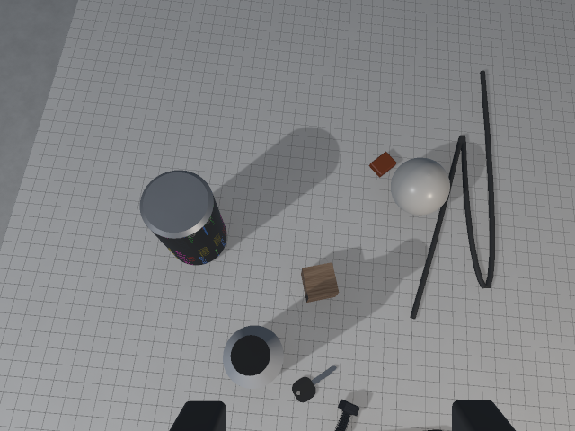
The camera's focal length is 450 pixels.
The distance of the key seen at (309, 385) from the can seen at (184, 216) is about 22.3 cm.
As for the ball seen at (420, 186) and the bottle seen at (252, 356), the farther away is the ball.
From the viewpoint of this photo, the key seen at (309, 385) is 47.7 cm away.
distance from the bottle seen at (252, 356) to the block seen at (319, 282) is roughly 15.1 cm
